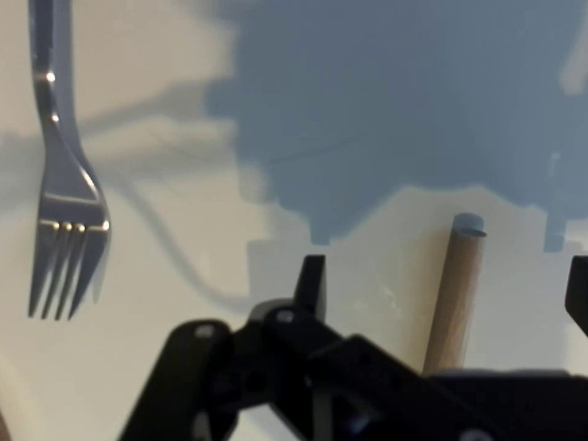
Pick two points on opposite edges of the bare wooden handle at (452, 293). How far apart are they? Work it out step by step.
Actual span ≈ 1.5 cm
Edges: (438, 291), (476, 298)
Apparent span = sqrt((476 - 438)^2 + (298 - 291)^2) = 39 px
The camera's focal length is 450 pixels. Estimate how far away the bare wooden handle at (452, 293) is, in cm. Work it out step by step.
Distance = focal length * actual span / apparent span = 450 * 1.5 / 39 = 17.3 cm
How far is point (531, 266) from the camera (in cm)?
18.3
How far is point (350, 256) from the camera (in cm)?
18.3
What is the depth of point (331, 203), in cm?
17.7
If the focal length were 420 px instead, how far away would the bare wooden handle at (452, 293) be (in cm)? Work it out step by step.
Distance = focal length * actual span / apparent span = 420 * 1.5 / 39 = 16.2 cm
